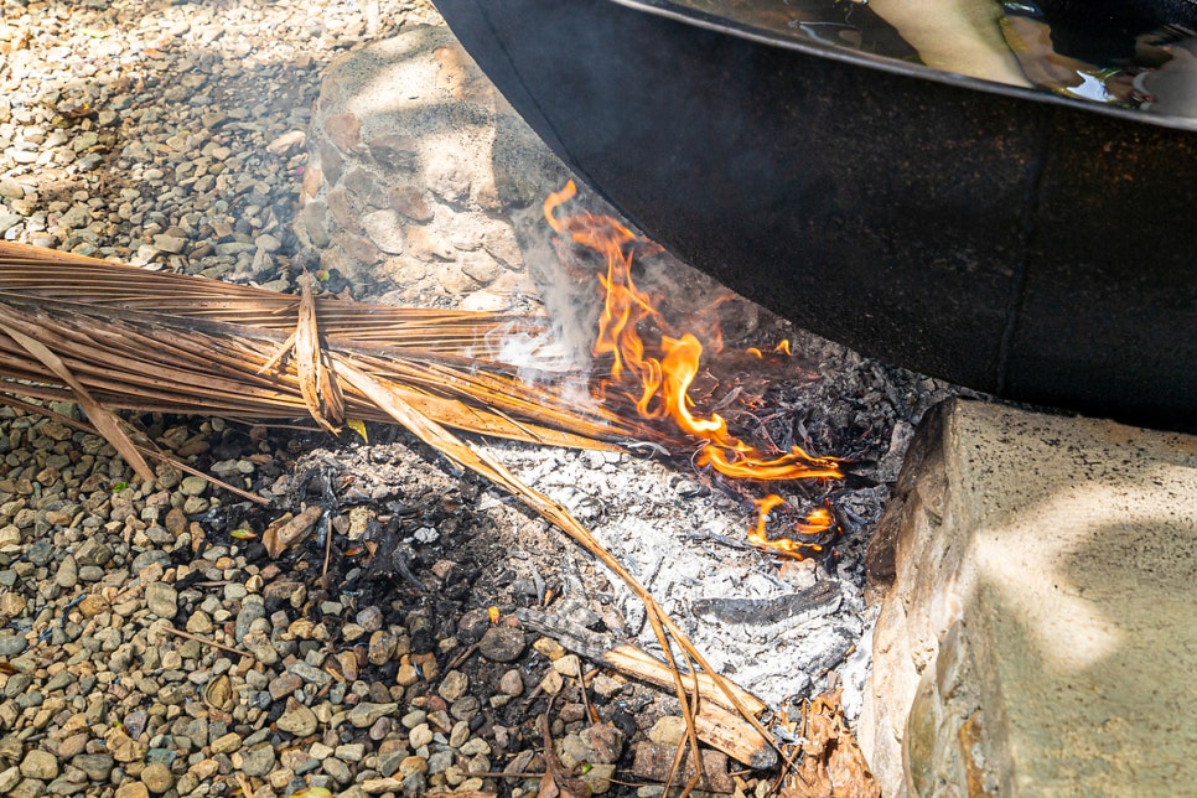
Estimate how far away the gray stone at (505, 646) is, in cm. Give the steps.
Endpoints: (478, 644), (526, 644)
Physical size: about 10.8 cm
Size in pixels = 526 - 478 = 48 px
Focal length: about 970 px
Depth = focal length * physical size / size in pixels = 970 * 10.8 / 48 = 218.2 cm
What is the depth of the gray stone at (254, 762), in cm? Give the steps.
Endpoints: (238, 755), (275, 755)
Physical size: about 7.7 cm
Size in pixels = 275 - 238 = 37 px
Depth = focal length * physical size / size in pixels = 970 * 7.7 / 37 = 201.9 cm
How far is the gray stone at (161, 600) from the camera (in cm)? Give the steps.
Endpoints: (161, 582), (161, 618)
Physical size: about 8.3 cm
Size in pixels = 618 - 582 = 36 px
Depth = focal length * physical size / size in pixels = 970 * 8.3 / 36 = 223.6 cm
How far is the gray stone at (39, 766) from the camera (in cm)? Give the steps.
Endpoints: (19, 765), (59, 765)
Physical size: about 8.1 cm
Size in pixels = 59 - 19 = 40 px
Depth = focal length * physical size / size in pixels = 970 * 8.1 / 40 = 196.4 cm
